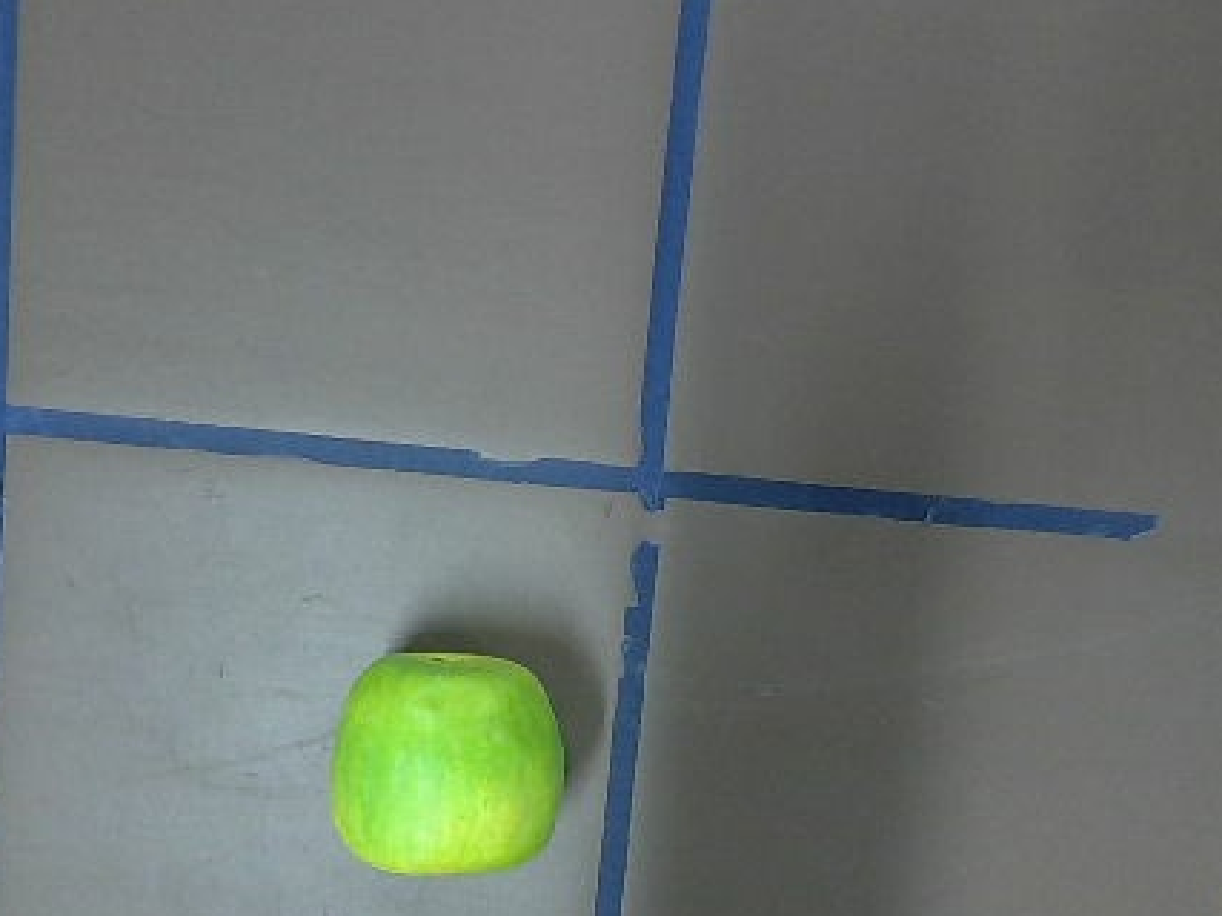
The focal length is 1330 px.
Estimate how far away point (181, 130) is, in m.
0.47
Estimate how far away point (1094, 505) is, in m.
0.48
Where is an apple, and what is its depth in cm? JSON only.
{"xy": [450, 742], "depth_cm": 43.1}
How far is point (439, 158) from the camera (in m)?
0.47
